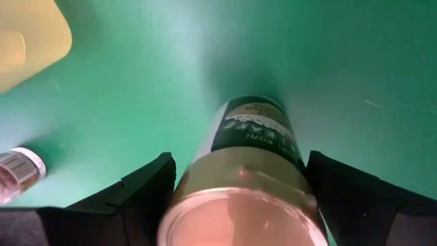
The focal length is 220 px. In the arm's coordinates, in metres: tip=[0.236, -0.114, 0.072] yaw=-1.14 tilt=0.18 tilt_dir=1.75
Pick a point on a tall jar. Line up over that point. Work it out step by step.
Tall jar: pixel (246, 178)
Going straight down, the gripper lands at: (240, 164)
Error right in the picture: about 0.005 m
Error up in the picture: about 0.014 m (measured parallel to the ground, though from here the point appears below the landing spot)
Picture right, in the arm's axes = (cos(yaw), sin(yaw)) = (cos(-1.14), sin(-1.14)) = (0.418, -0.909)
Picture up, in the arm's axes = (-sin(yaw), cos(yaw)) = (0.909, 0.418)
Move = error right * picture right + error up * picture up = 0.005 * (0.418, -0.909) + 0.014 * (0.909, 0.418) = (0.015, 0.001) m
Goal = tip + move = (0.236, -0.114) + (0.015, 0.001) = (0.251, -0.113) m
Distance to move = sqrt(0.015^2 + 0.001^2) = 0.015 m
Already lined up (within 0.02 m)? 0.015 < 0.02, so yes
